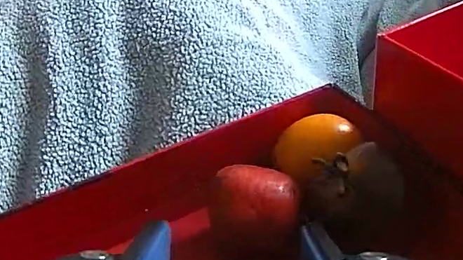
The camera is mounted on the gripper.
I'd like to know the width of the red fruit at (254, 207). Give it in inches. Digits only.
1.1
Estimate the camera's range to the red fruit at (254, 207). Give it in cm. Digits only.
15.4
